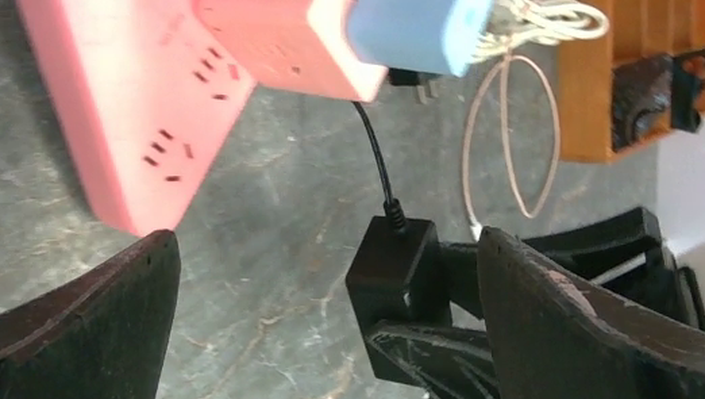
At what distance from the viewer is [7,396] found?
7.0 centimetres

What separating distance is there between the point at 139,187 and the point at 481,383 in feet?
0.55

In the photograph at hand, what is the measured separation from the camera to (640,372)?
0.07m

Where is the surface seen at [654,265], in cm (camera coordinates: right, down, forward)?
(13.3, 2.9, 26.4)

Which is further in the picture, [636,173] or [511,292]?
[636,173]

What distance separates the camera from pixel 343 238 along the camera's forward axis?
36.7 cm

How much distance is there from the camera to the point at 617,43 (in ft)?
1.92

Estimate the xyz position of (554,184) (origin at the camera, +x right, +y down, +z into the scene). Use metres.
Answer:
(0.195, -0.015, 0.570)

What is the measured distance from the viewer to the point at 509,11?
40.7cm

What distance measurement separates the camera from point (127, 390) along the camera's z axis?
0.364 ft

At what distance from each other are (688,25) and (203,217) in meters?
0.64

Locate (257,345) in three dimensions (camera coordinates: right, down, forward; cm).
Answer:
(-5.3, 8.1, 32.8)

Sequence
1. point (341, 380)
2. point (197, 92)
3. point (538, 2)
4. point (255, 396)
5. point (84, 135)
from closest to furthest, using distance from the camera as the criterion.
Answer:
point (84, 135) → point (197, 92) → point (255, 396) → point (341, 380) → point (538, 2)

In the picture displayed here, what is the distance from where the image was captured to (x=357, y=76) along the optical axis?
9.24 inches

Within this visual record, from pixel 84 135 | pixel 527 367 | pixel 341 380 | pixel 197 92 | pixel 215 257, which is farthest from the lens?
pixel 341 380

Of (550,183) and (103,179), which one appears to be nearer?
(103,179)

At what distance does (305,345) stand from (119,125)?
19.0 centimetres

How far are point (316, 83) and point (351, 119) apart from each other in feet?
0.37

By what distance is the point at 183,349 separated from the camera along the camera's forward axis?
293 mm

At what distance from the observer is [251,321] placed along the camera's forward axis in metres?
0.32

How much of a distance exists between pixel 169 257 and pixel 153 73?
0.364 ft

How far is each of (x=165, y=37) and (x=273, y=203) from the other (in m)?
0.12

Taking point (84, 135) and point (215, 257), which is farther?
point (215, 257)
